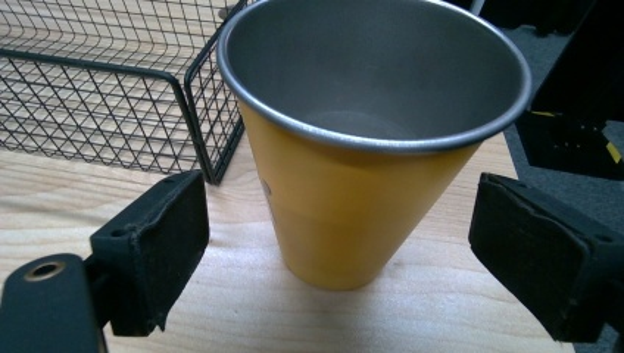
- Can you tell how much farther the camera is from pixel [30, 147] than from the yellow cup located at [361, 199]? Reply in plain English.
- With the yellow cup located at [361, 199] set to zero depth, pixel [30, 147] sits at 0.129 m.
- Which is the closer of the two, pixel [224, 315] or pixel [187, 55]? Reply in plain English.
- Looking at pixel [224, 315] and pixel [187, 55], the camera sits closer to pixel [224, 315].
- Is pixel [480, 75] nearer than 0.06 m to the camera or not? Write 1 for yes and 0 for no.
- 0
